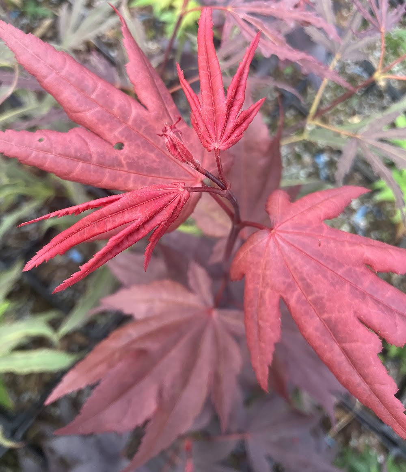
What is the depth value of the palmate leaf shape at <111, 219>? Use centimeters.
10.7 cm.

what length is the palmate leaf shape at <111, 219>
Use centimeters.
Somewhere around 4.5 cm.

